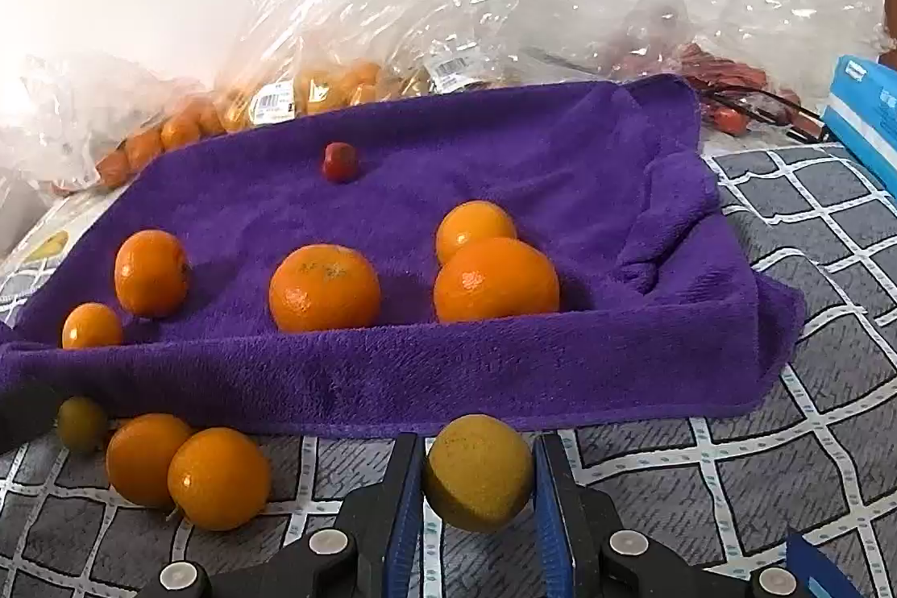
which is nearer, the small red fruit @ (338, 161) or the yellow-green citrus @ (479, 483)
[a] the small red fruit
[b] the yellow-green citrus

b

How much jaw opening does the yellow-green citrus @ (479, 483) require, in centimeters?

2.5 centimeters

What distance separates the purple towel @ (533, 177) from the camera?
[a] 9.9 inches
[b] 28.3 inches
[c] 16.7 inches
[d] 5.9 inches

a

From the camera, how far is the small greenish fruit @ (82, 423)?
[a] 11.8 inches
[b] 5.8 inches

b

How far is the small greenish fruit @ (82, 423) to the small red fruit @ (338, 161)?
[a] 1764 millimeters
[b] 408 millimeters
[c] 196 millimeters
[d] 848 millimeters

c

